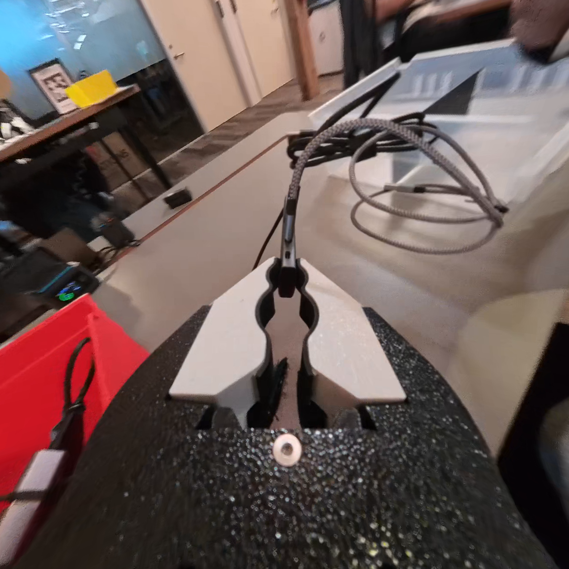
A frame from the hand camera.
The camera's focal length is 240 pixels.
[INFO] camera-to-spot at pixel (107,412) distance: 0.060m
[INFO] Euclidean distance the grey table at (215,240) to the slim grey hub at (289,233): 0.310m
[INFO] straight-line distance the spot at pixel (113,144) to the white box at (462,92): 4.084m
